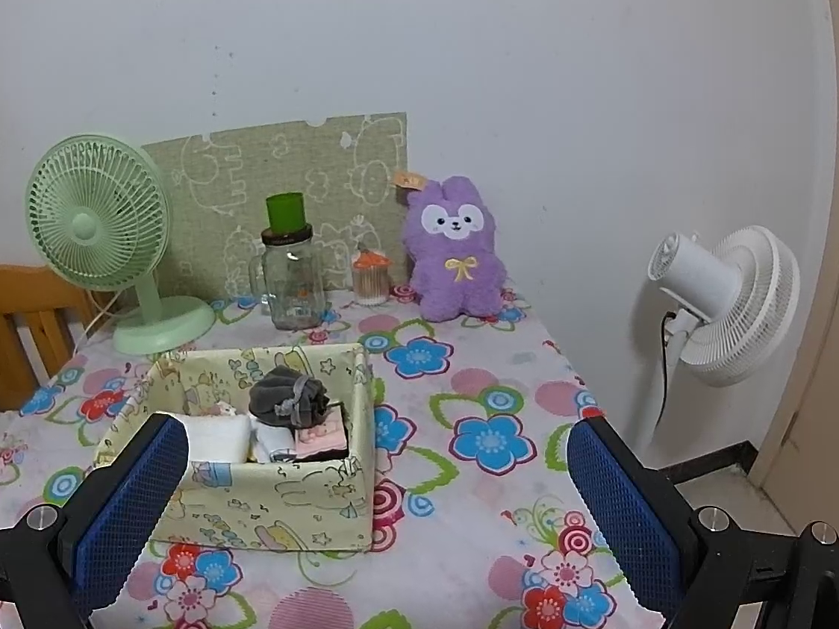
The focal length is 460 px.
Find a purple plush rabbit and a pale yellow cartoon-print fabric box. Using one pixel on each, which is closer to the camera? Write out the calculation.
Purple plush rabbit: at (454, 246), depth ≈ 62.6 cm
Pale yellow cartoon-print fabric box: at (275, 505), depth ≈ 27.4 cm
Comparison: 27.4 < 62.6
Closer to the camera: pale yellow cartoon-print fabric box
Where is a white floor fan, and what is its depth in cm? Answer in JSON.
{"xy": [723, 299], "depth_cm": 58.8}
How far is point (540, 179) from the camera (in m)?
0.711
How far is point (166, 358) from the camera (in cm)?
39.6
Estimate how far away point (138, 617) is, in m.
0.234
